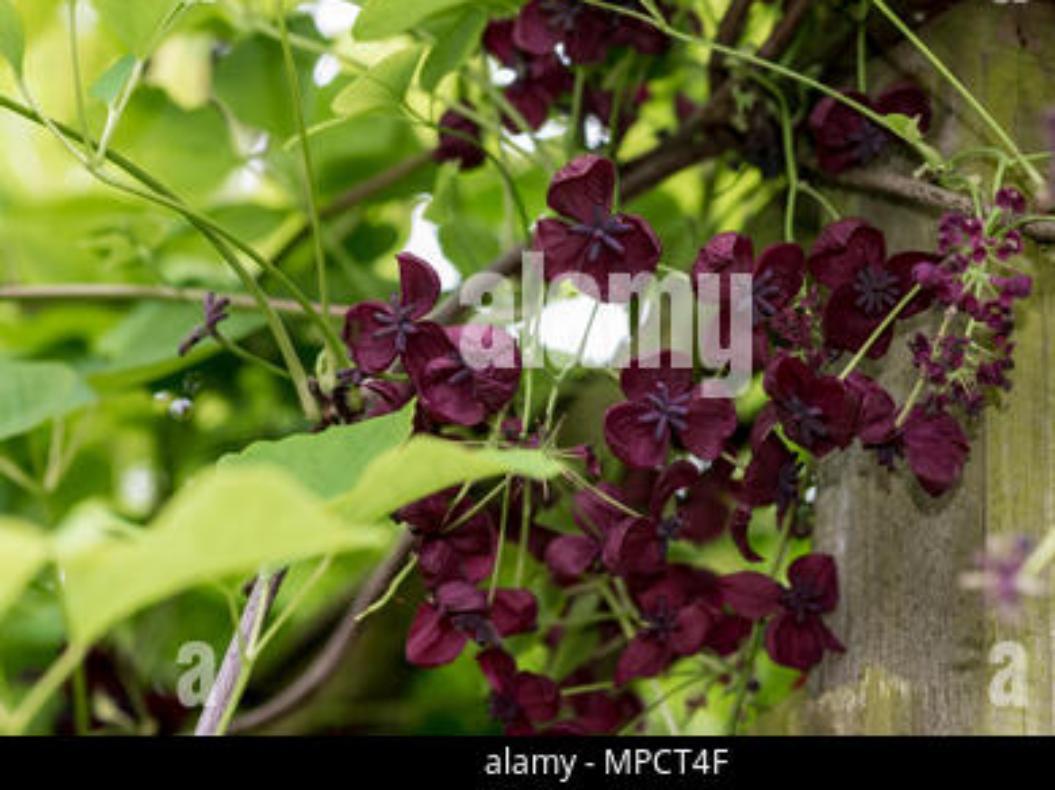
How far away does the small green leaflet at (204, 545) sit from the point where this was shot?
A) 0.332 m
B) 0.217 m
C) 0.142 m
A
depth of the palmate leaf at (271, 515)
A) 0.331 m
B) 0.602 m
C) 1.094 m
A
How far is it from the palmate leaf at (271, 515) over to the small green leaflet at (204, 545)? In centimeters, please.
1.3 cm
